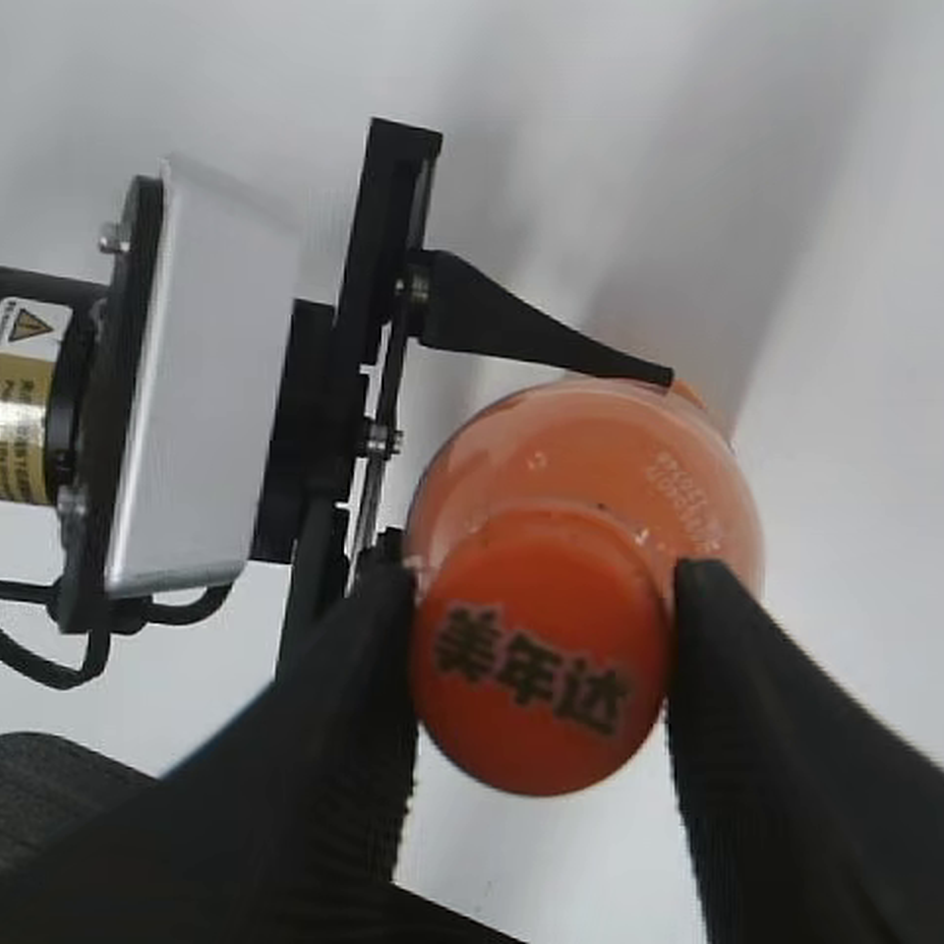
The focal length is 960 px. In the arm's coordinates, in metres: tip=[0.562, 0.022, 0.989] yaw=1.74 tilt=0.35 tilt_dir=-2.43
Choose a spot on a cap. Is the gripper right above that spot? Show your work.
Cap: at (539, 671)
Going straight down, the gripper lands at: (547, 638)
Offset right in the image ≈ 0.002 m
Offset up in the image ≈ 0.003 m
Image right, in the arm's axes = (cos(yaw), sin(yaw)) = (cos(1.74), sin(1.74)) = (-0.168, 0.986)
Image up, in the arm's axes = (-sin(yaw), cos(yaw)) = (-0.986, -0.168)
Move = offset right × image right + offset up × image up = 0.002 × (-0.168, 0.986) + 0.003 × (-0.986, -0.168) = (-0.003, 0.001) m
Target = tip + move = (0.562, 0.022) + (-0.003, 0.001) = (0.559, 0.023) m
Distance to move = √((-0.003)² + 0.001²) = 0.003 m
Lined up (within 0.02 m)? 0.003 < 0.02, so yes
